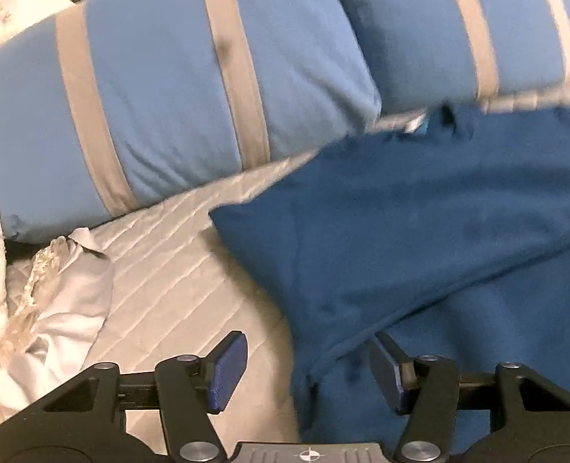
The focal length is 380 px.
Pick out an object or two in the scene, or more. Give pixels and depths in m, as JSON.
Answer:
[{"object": "dark blue sweatshirt", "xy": [439, 231], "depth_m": 0.279}, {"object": "grey quilted bedspread", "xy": [176, 272], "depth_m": 0.377}]

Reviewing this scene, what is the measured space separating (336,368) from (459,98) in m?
0.509

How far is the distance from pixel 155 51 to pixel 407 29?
1.192 feet

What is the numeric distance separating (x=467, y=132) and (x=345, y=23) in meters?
0.244

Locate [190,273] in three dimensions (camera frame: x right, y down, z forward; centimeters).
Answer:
(-9.5, 4.1, 36.8)

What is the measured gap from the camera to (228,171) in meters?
0.522

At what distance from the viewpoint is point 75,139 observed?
432 mm

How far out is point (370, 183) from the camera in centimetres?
38.5

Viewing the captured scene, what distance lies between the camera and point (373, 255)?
0.909ft

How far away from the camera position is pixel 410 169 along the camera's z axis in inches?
15.37

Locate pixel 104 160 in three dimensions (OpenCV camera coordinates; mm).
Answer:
(-240, -97, 452)

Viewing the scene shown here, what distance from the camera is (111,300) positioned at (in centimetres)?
36.4

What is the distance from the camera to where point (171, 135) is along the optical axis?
468 millimetres

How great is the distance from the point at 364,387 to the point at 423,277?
9.0 centimetres

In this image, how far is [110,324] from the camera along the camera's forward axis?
0.332 m

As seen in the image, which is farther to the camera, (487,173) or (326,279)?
(487,173)

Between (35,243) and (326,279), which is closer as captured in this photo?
(326,279)

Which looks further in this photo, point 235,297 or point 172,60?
point 172,60
